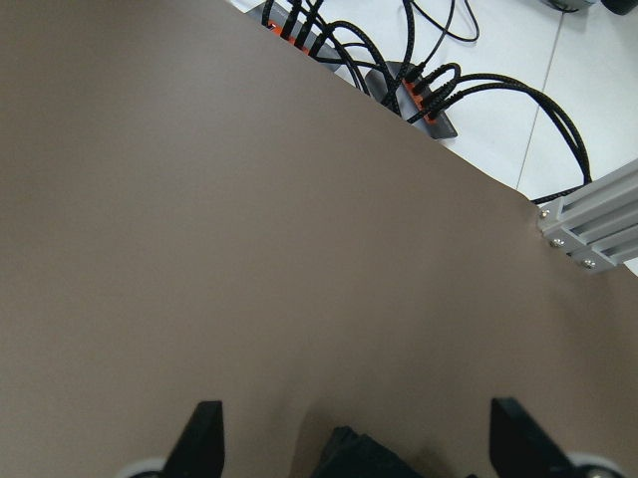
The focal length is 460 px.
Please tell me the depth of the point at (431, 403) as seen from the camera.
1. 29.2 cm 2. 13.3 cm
1
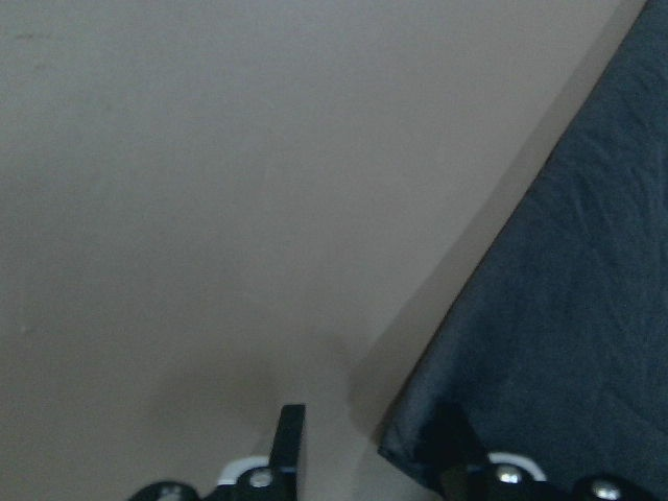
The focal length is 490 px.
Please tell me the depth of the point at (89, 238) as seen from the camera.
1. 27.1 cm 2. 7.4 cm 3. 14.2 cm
3
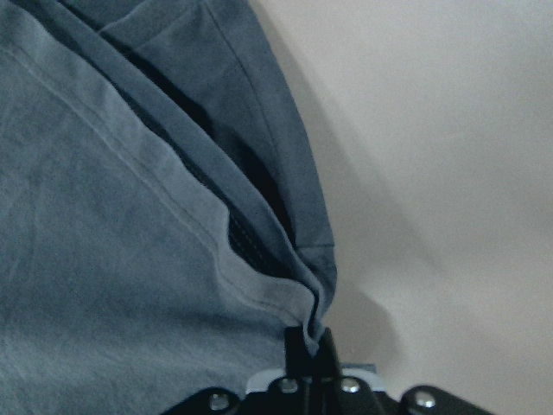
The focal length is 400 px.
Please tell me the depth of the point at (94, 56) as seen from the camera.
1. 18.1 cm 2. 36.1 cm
1
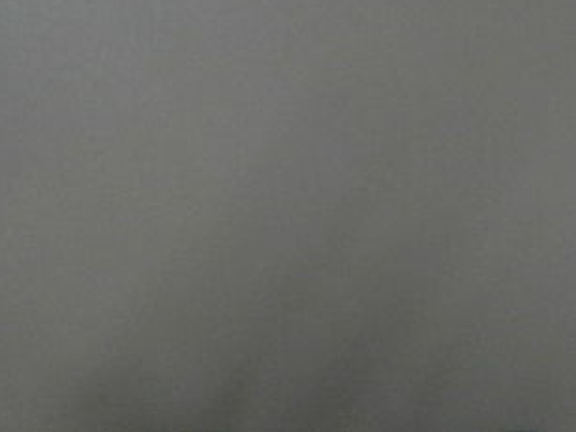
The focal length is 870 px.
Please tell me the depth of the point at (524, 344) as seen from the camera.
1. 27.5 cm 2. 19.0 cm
1
